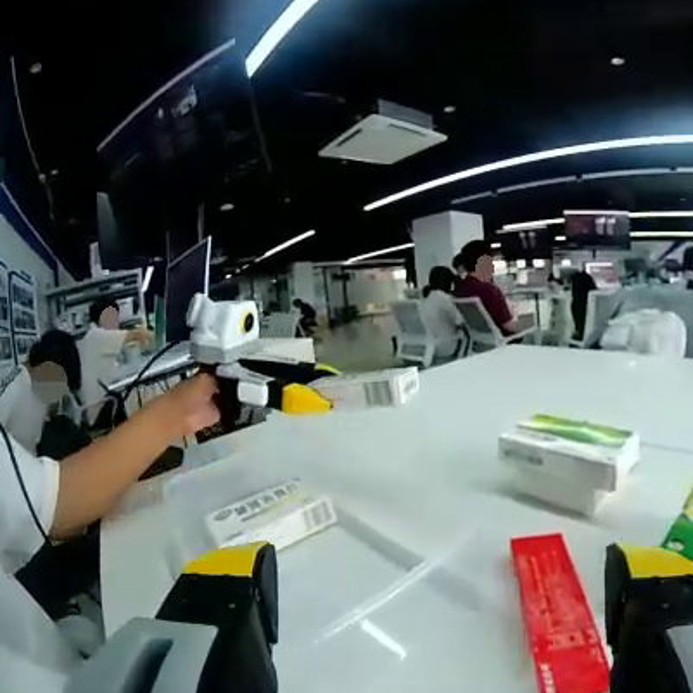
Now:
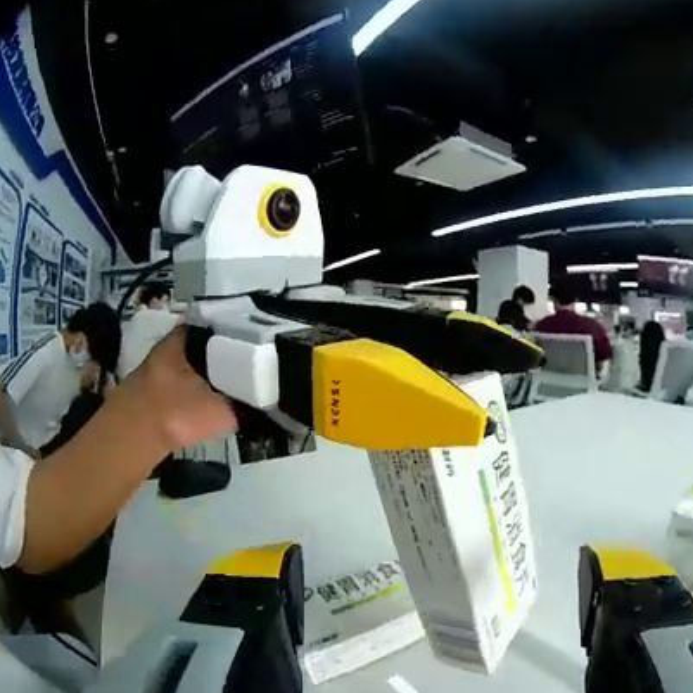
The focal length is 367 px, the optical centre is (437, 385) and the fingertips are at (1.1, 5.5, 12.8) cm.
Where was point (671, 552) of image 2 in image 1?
[500, 468]
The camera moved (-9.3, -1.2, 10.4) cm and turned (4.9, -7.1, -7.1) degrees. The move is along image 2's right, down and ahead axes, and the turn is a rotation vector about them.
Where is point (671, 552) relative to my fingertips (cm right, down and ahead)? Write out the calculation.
Match in image 1: (500, 468)
Lens distortion: too large to triangulate
Depth by eye: about 23.2 cm
Right of the camera: about 19.1 cm
Down from the camera: about 13.6 cm
Offset = (right, down, depth) - fingertips = (19.1, 13.6, 23.2) - (1.1, 5.5, 12.8) = (18.0, 8.1, 10.4) cm
Between the fingers? no
